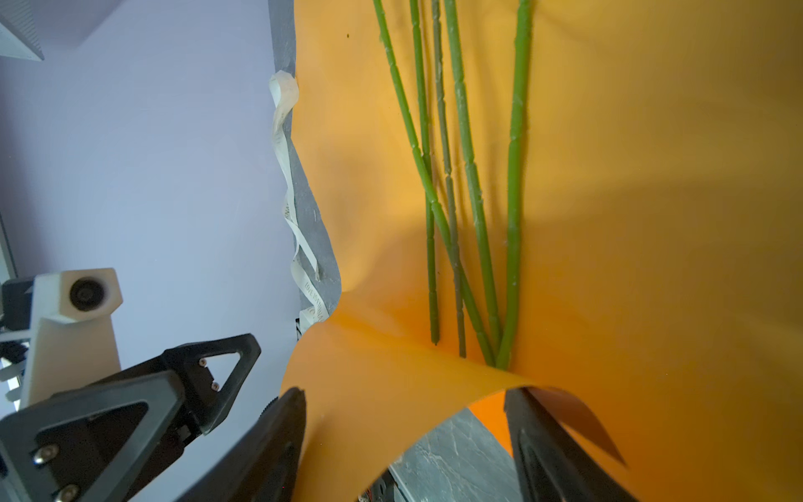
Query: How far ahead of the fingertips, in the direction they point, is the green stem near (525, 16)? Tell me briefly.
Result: Looks like 8.0 cm.
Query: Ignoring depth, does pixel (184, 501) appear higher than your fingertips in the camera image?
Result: No.
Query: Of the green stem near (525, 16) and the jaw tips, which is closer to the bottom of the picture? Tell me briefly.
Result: The jaw tips are closer to the bottom edge than the green stem near (525, 16).
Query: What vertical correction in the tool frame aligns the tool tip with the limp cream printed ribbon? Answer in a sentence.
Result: You need 9.4 cm up.
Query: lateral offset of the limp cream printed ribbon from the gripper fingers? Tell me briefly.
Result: 17.3 cm left, more or less.
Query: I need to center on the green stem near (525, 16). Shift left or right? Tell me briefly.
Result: The green stem near (525, 16)? right.
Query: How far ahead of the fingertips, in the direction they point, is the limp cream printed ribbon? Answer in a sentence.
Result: I'd say 40.3 cm.
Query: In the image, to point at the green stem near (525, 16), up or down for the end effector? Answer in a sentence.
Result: Shift up, then it points at the green stem near (525, 16).
